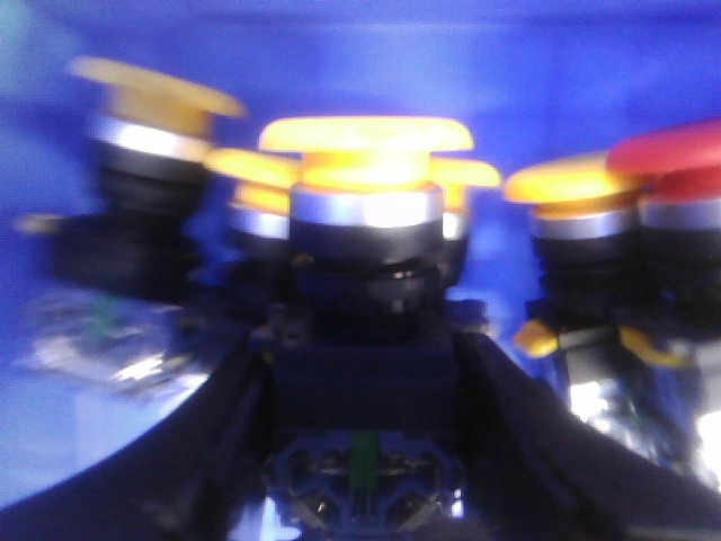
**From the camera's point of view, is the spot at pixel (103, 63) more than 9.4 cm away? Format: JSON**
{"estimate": true}

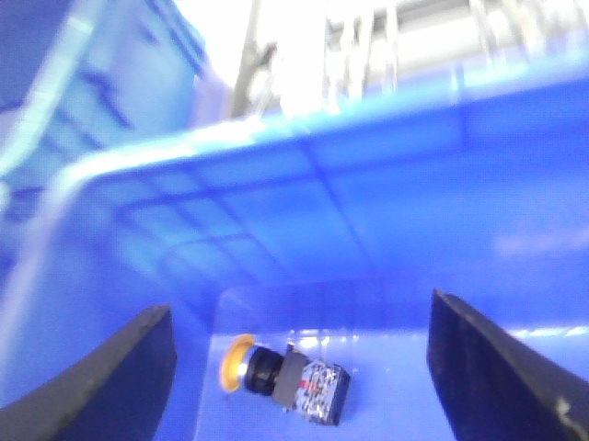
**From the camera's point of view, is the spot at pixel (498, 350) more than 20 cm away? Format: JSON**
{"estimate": false}

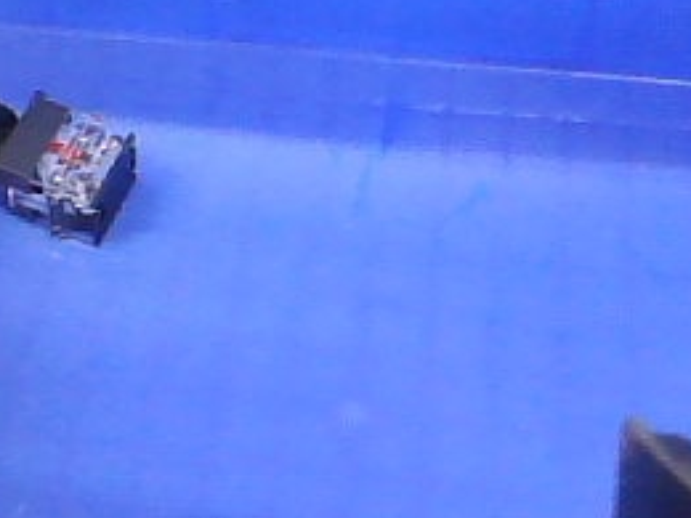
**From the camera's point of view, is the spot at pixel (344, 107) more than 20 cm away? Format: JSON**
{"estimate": true}

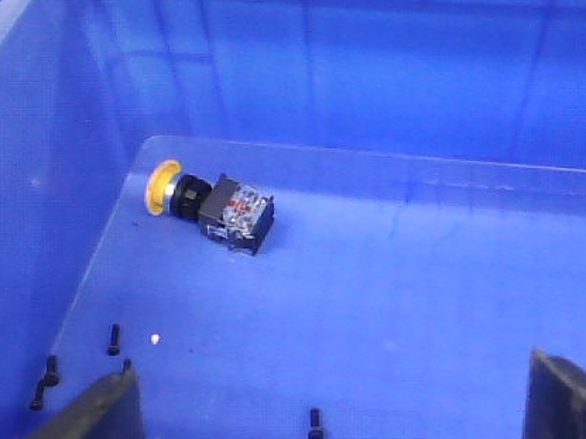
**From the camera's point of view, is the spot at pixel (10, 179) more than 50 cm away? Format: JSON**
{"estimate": false}

